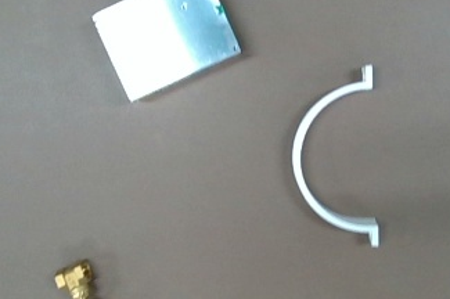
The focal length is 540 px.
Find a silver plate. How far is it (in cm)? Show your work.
Location: (165, 33)
Edges: (111, 58), (224, 7)
Span in the image = √((224 − 111)² + (58 − 7)²) = 124 px
True span ≈ 13.0 cm
Distance from the camera = focal length × true span / span in the image = 540 × 13.0 / 124 = 56.6 cm
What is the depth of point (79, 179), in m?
0.62
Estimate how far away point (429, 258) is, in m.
0.62
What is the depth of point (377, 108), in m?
0.61
